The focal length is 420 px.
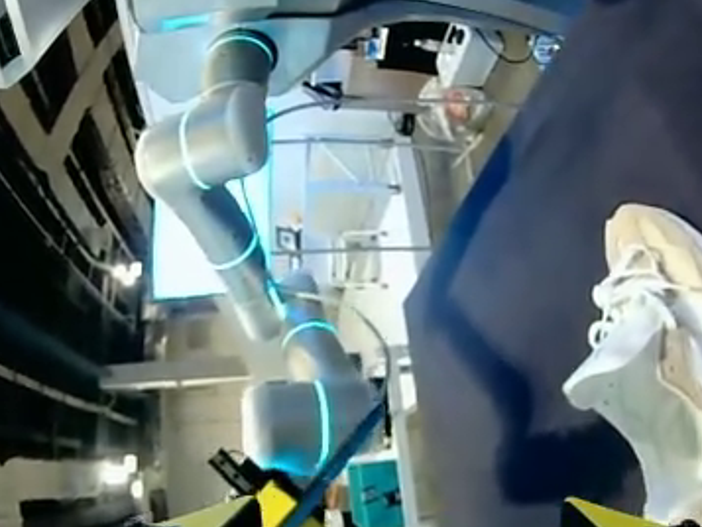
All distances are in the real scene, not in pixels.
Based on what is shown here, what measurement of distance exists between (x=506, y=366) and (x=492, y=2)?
71.1 centimetres

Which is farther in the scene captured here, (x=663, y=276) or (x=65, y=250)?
(x=65, y=250)

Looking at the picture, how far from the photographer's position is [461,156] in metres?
2.608

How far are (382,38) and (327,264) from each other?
7.614ft

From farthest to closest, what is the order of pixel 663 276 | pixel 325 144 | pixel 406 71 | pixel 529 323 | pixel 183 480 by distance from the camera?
pixel 183 480 > pixel 325 144 > pixel 406 71 > pixel 529 323 > pixel 663 276

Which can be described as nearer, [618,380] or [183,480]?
[618,380]

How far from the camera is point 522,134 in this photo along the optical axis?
0.576 metres

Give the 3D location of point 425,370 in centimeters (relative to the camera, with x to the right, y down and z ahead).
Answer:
(18.9, 27.2, 102.3)

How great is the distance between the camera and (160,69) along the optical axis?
0.667m

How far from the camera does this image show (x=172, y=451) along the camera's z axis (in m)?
6.425

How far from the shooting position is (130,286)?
702.1cm

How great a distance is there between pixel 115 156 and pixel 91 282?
203.2cm

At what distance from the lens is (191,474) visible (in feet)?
20.708

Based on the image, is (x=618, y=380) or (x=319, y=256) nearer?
(x=618, y=380)

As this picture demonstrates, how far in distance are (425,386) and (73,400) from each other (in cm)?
640.1

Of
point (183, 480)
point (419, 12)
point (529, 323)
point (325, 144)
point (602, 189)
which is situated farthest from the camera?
point (183, 480)

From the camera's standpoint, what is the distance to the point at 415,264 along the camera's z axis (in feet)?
10.003

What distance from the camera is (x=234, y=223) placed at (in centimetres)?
60.1

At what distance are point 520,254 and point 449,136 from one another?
202.4cm

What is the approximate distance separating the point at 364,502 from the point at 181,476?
6409mm

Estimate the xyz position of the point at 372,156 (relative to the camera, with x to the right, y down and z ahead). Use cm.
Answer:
(17.3, -98.0, 370.6)

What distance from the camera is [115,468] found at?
5823mm

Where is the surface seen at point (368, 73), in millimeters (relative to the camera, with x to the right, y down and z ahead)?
(83, -1399, 2829)
